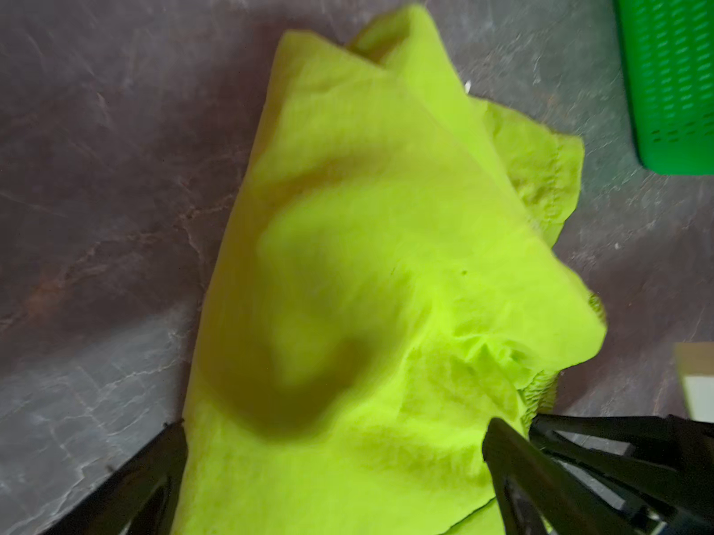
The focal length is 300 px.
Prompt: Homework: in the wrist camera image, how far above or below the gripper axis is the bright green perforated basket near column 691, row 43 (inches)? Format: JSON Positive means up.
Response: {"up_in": 5.1}

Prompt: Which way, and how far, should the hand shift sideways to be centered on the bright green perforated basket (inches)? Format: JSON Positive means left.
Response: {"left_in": -11.7}

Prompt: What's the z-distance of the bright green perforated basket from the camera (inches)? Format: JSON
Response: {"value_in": 9.8}

